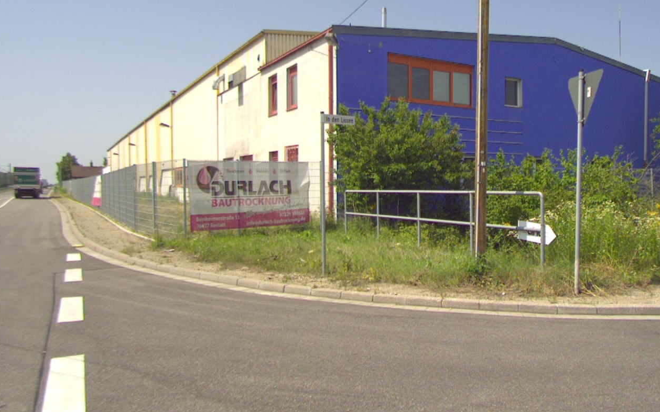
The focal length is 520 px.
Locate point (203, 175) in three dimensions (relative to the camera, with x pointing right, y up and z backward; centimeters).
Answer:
(-322, 76, -1375)

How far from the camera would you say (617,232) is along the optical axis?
8.83 metres

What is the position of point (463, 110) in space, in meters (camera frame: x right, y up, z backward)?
(5.18, 3.58, -19.68)

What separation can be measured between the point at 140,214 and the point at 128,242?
2.26 meters

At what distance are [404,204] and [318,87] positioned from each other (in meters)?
5.24

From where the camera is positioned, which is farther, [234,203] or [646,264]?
[234,203]

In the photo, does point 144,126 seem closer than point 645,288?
No

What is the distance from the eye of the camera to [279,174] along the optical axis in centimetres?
1473

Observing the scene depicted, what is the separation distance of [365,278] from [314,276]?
2.83 feet

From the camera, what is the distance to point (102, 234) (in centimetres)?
1750

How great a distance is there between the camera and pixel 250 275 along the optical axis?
29.4ft

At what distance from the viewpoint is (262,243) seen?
11.3 metres

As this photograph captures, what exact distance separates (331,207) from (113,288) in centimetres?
990

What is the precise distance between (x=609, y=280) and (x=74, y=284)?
8349 millimetres

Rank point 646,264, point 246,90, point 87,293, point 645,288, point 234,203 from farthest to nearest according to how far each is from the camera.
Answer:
point 246,90
point 234,203
point 646,264
point 87,293
point 645,288

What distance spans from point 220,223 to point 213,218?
226 mm

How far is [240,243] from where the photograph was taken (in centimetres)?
1180

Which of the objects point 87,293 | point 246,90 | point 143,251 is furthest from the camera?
point 246,90

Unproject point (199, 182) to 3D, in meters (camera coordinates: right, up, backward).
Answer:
(-3.30, 0.59, -13.75)

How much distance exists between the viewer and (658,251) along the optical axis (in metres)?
9.03

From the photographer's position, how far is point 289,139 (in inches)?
827

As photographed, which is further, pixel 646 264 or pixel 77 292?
pixel 646 264

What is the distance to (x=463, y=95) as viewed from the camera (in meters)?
19.9
